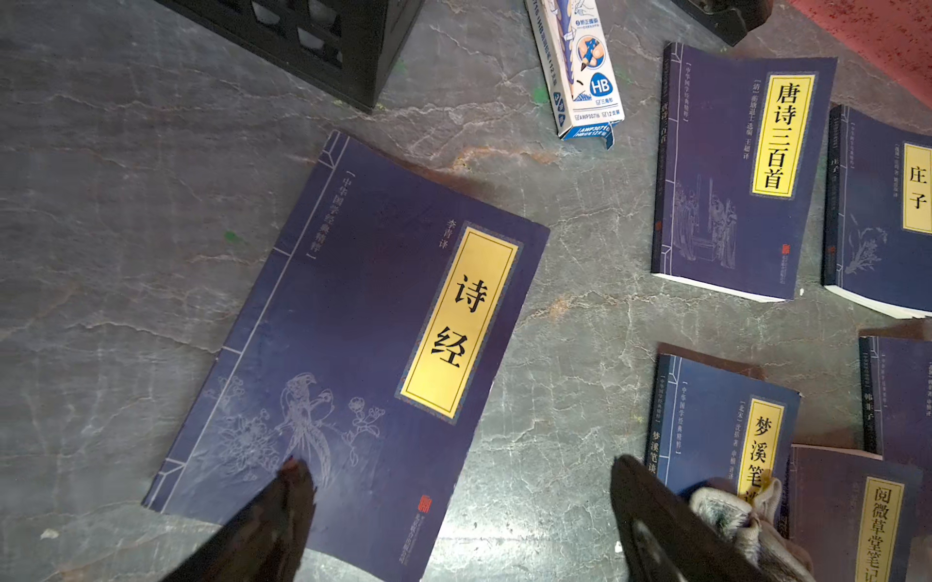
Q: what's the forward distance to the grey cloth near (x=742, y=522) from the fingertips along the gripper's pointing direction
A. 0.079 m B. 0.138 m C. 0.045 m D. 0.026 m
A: A. 0.079 m
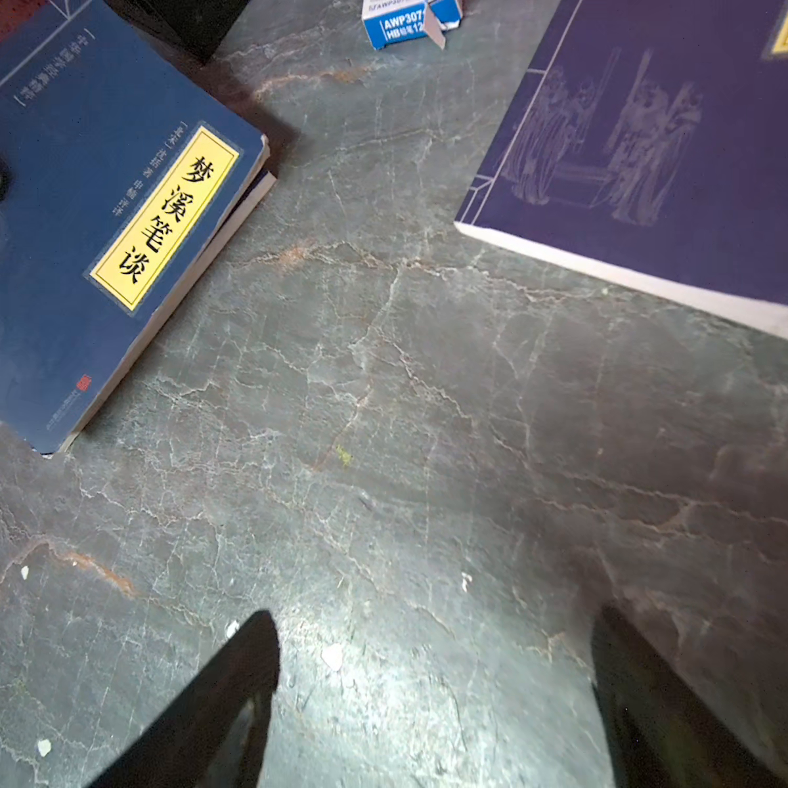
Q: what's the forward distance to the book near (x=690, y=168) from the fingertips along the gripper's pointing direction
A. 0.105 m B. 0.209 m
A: A. 0.105 m
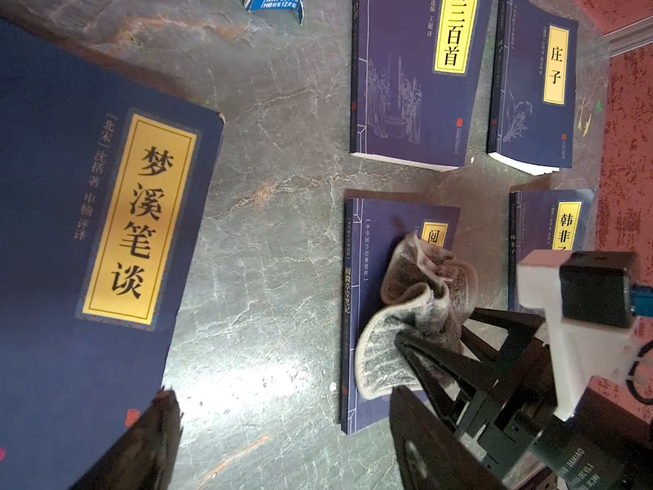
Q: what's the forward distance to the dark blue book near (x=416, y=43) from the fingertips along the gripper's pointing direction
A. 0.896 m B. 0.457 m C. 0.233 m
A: C. 0.233 m
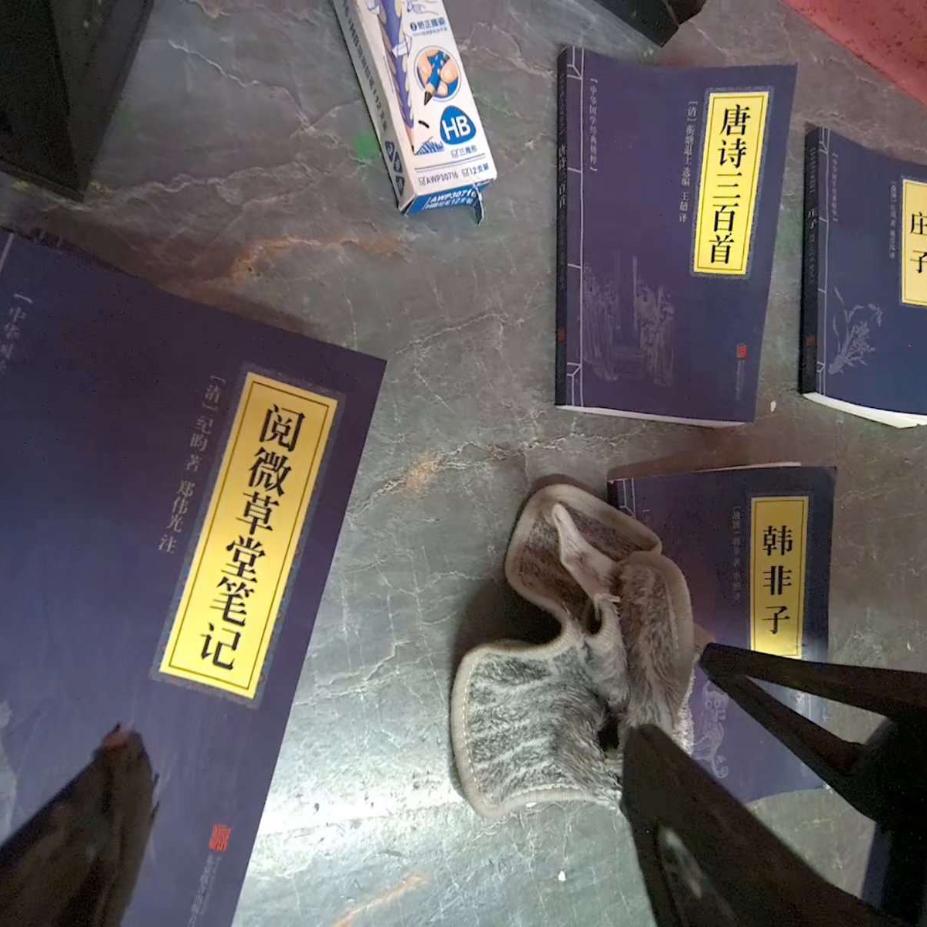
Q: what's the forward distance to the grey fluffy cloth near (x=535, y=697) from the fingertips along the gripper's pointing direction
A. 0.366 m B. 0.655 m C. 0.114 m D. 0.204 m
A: C. 0.114 m
